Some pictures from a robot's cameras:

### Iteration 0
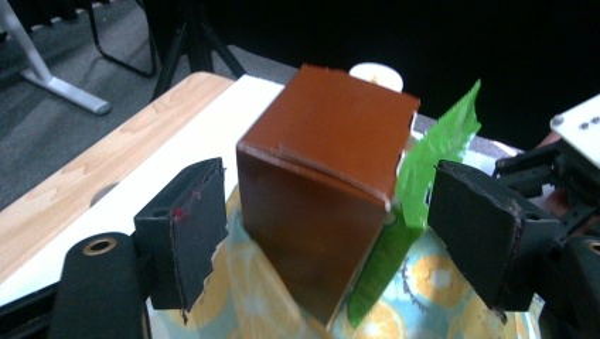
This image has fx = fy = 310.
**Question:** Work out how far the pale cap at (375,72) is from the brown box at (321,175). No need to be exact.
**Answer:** It's about 4 inches.

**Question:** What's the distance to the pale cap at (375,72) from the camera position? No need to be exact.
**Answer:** Approximately 7 inches.

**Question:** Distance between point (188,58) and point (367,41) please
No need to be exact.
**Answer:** Best guess: 30 inches.


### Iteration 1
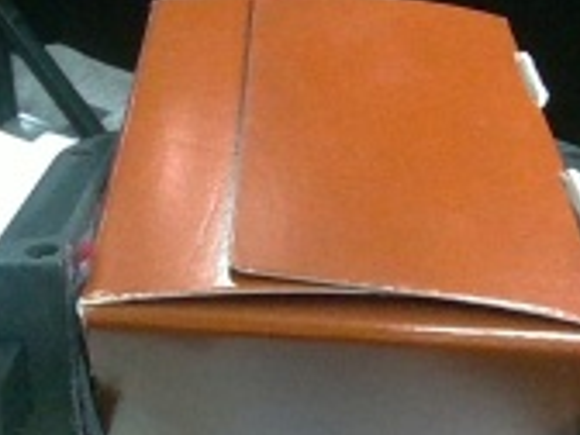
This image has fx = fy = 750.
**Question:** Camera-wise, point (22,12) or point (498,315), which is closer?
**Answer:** That's point (498,315).

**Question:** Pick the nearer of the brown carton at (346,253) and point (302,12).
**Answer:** The closer one is the brown carton at (346,253).

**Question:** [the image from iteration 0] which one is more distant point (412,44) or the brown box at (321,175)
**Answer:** That would be point (412,44).

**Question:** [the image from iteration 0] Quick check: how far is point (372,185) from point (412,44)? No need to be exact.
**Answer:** It comes to 47 inches.

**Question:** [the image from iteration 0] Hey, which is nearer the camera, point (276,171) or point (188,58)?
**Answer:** Point (276,171).

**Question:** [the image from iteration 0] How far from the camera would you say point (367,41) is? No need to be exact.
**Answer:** 47 inches, roughly.

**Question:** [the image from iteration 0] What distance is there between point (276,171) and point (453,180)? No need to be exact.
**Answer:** About 2 inches apart.

